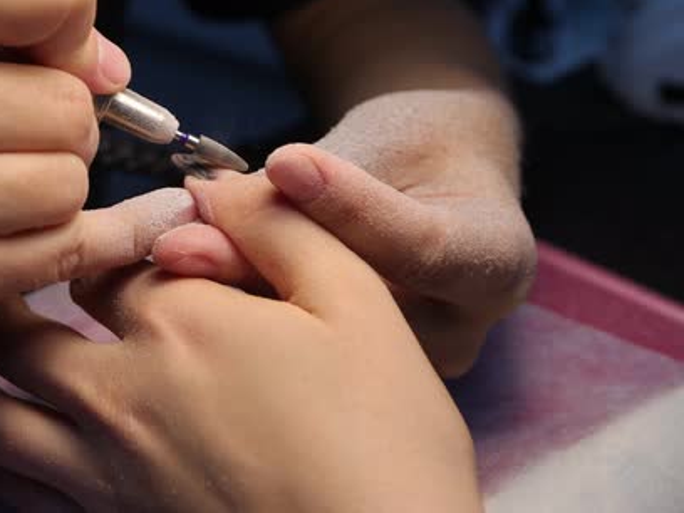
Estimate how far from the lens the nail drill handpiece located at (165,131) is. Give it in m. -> 0.380 m
